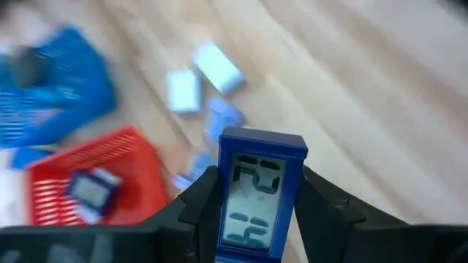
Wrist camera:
Edge to edge, the white block at column 224, row 76 spans 34 millimetres.
Comparing how far the small blue clock and the white block at column 224, row 76 are from the camera, the farther is the white block.
The red tray has a depth from the camera of 294 millimetres.
